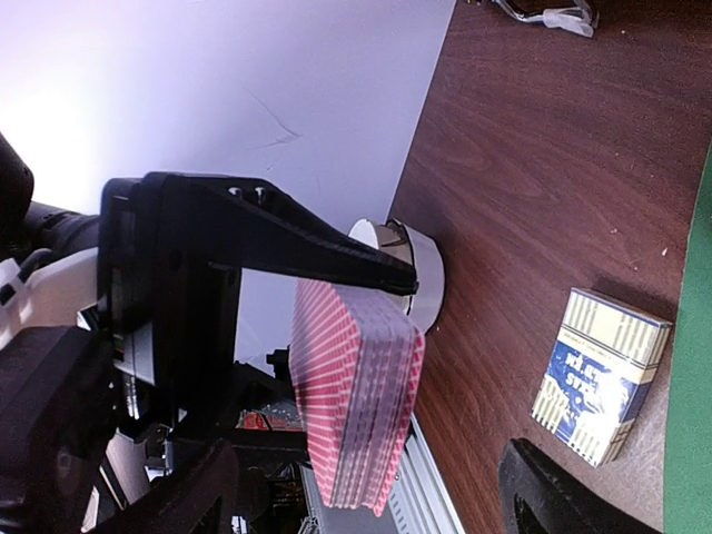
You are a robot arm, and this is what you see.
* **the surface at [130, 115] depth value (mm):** 426
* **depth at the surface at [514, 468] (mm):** 89
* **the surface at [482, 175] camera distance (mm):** 334
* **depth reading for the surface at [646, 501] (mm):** 141
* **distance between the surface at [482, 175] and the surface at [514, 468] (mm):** 291
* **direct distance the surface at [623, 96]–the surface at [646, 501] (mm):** 247
